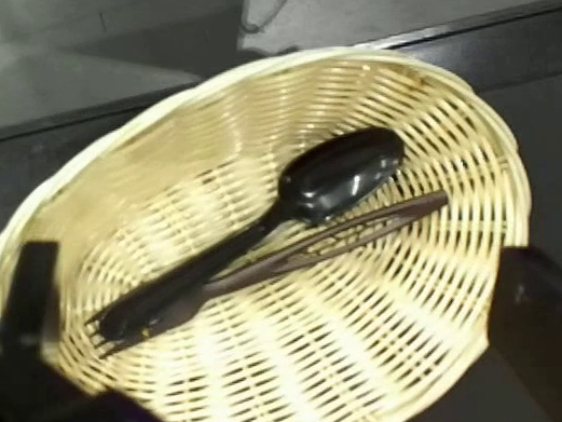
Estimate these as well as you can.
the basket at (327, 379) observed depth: 35.6 cm
